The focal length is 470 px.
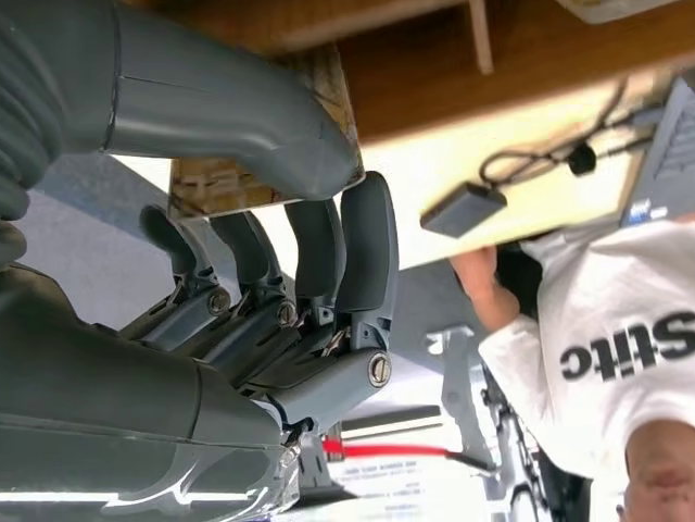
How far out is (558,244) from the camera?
1.010m

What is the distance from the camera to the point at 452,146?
0.391 m

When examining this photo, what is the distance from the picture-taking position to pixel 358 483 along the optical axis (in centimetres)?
612.7

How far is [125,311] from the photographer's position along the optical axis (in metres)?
2.372

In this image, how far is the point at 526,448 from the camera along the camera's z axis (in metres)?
1.769

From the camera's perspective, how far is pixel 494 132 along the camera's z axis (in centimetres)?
38.0
